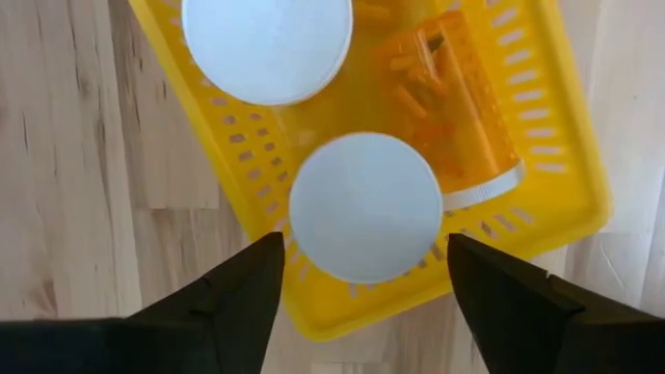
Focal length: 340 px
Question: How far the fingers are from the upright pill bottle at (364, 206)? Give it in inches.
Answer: 0.8 in

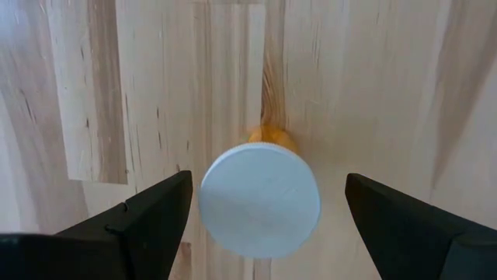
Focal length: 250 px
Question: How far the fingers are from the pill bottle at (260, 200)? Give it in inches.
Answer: 0.8 in

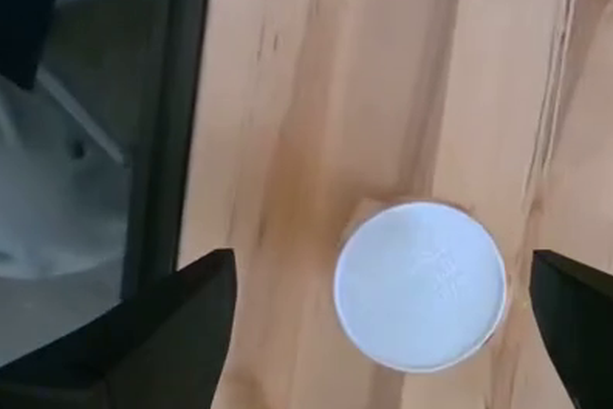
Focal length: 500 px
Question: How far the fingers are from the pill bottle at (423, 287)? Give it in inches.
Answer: 1.1 in

